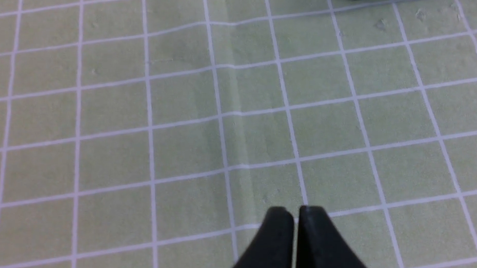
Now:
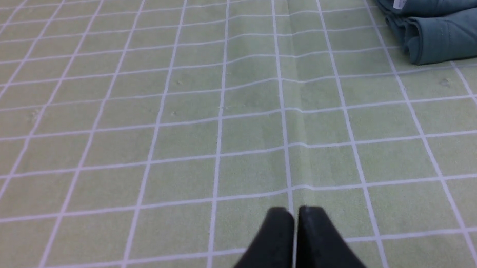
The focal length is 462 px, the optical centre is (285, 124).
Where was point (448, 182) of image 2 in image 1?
[374, 153]
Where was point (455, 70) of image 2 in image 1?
[392, 7]
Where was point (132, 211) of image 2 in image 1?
[71, 200]
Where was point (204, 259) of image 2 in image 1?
[150, 249]
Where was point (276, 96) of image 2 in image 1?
[205, 46]
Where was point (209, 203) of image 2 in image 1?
[147, 187]
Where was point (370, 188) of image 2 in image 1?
[303, 163]
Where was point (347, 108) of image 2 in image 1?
[281, 62]
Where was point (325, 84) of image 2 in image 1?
[258, 27]
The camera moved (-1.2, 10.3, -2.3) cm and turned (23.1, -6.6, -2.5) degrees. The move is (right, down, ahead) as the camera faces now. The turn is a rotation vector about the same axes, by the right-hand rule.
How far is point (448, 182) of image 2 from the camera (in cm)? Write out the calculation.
Match in image 1: (374, 153)
Lens distortion: small
Without the rotation = (374, 153) rotated by (-23.1, 6.6, 2.5) degrees = (440, 367)
Disparity in y = 367 - 182 = 185 px
Pixels from centre = 367 - 124 = 243 px
Depth = (focal length × move down - pixels from centre × move ahead) / disparity = (462 × 10.3 - 243 × (-2.3)) / 185 = (4758.6 - (-558.9)) / 185 = 5317.5 / 185 = 28.7 cm
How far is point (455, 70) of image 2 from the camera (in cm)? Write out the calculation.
Match in image 1: (392, 7)
Lens distortion: small
Without the rotation = (392, 7) rotated by (-23.1, 6.6, 2.5) degrees = (449, 202)
Disparity in y = 202 - 70 = 132 px
Pixels from centre = 202 - 124 = 78 px
Depth = (focal length × move down - pixels from centre × move ahead) / disparity = (462 × 10.3 - 78 × (-2.3)) / 132 = (4758.6 - (-179.4)) / 132 = 4938 / 132 = 37.4 cm
